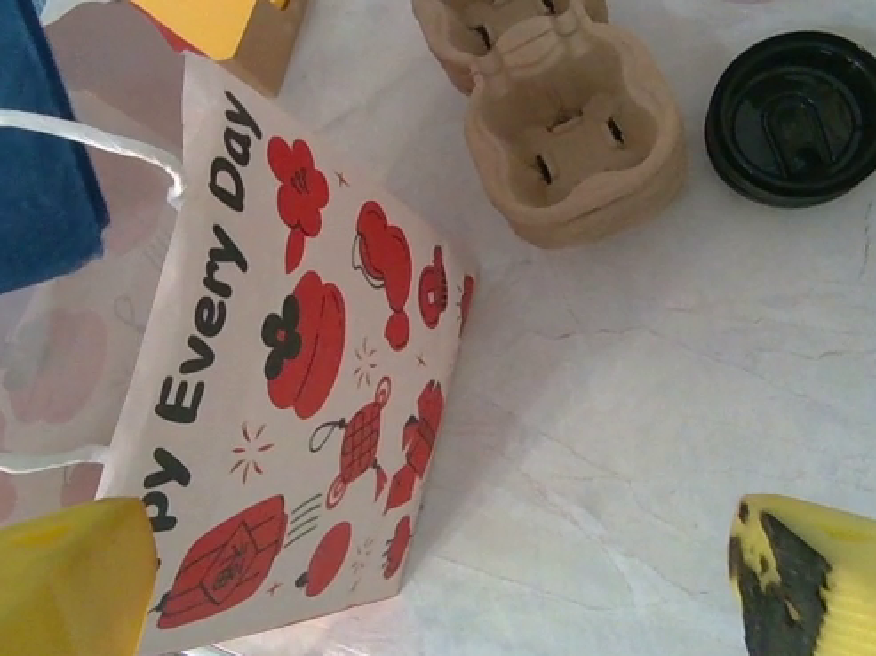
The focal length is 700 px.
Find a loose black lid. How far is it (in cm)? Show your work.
Position in the image: (802, 116)
Opposite edges: (761, 41), (838, 195)
Size in pixels = √((838 - 761)² + (195 - 41)²) = 172 px
Actual size ≈ 9.1 cm
Distance from the camera = focal length · actual size / size in pixels = 700 · 9.1 / 172 = 37.0 cm
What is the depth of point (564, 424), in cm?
40.6
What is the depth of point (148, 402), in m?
0.203
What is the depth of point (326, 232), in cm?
28.6
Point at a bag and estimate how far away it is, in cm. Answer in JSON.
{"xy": [304, 374], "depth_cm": 27.3}
